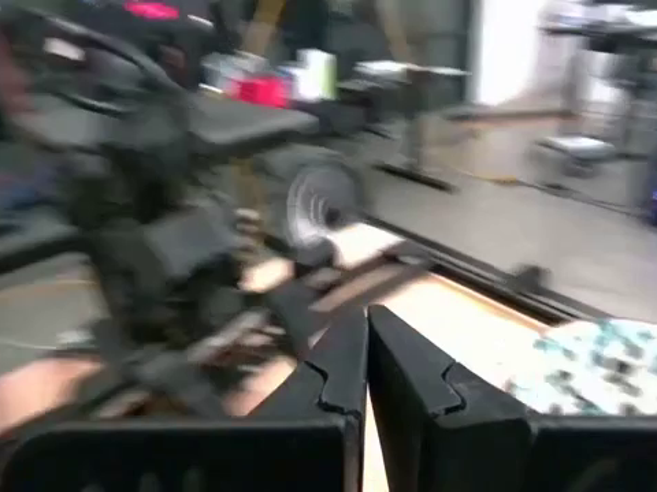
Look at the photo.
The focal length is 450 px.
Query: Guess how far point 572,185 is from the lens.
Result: The depth is 3.13 meters.
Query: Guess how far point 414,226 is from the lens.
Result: The depth is 2.74 meters.
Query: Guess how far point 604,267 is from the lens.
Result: The depth is 2.18 meters.
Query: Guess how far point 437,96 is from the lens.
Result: The depth is 4.65 meters.
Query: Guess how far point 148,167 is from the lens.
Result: The depth is 0.26 meters.
